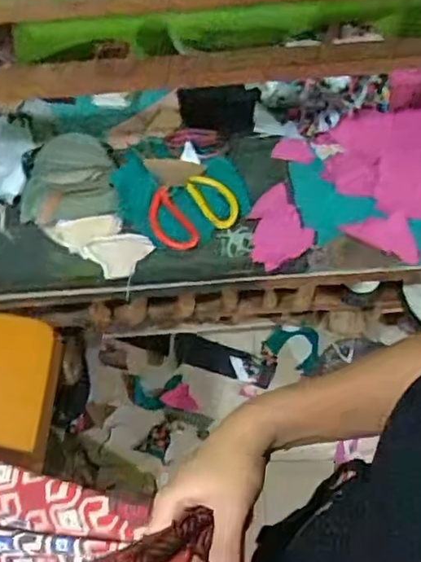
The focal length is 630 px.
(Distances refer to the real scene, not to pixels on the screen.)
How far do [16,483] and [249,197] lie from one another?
0.529m

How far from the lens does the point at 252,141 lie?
989mm

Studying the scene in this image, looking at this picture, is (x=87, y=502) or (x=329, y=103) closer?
(x=87, y=502)

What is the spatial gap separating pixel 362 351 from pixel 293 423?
1.075 m

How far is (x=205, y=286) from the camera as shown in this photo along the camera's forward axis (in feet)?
2.890

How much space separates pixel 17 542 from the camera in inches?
19.52

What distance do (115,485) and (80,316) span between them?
461mm

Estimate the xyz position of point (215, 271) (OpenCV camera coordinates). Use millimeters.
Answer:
(7, -13, 865)

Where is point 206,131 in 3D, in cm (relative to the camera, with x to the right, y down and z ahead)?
(-0.7, -23.9, 100.0)

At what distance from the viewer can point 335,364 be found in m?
1.436

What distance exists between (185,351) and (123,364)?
5.86 inches

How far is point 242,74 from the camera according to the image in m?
0.724

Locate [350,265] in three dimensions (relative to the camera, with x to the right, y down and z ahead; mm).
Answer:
(197, -21, 882)

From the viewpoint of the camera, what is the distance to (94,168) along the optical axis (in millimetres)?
908

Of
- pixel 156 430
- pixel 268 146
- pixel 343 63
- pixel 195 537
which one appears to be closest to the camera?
pixel 195 537

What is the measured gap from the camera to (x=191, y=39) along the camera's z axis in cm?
110.6

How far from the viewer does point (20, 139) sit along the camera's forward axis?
0.966m

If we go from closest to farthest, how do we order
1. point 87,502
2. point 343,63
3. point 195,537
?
point 195,537 → point 87,502 → point 343,63

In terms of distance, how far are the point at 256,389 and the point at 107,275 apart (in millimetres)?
674

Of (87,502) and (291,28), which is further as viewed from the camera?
(291,28)

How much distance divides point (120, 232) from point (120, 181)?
79 mm

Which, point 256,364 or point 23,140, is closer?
point 23,140

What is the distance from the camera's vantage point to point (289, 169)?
0.955m
